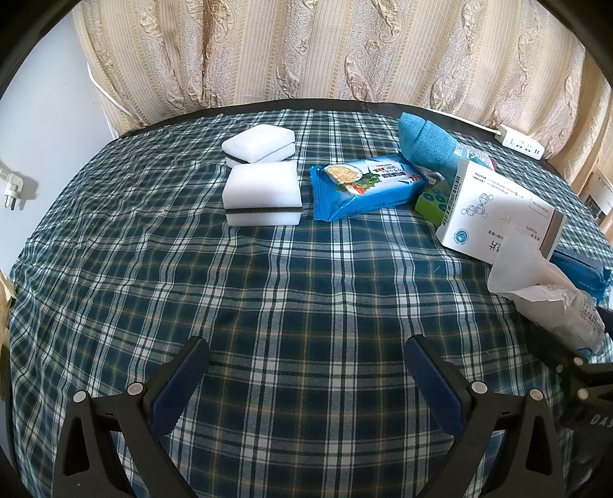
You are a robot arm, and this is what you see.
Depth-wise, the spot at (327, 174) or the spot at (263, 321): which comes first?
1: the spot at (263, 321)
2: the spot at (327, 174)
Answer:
1: the spot at (263, 321)
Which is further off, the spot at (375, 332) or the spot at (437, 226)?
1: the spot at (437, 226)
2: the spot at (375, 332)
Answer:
1: the spot at (437, 226)
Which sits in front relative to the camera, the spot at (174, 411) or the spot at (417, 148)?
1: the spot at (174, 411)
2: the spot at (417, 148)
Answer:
1: the spot at (174, 411)
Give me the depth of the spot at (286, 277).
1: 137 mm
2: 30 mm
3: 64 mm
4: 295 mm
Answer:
1: 137 mm
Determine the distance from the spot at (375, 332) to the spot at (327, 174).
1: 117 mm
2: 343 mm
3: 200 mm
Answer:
1: 117 mm
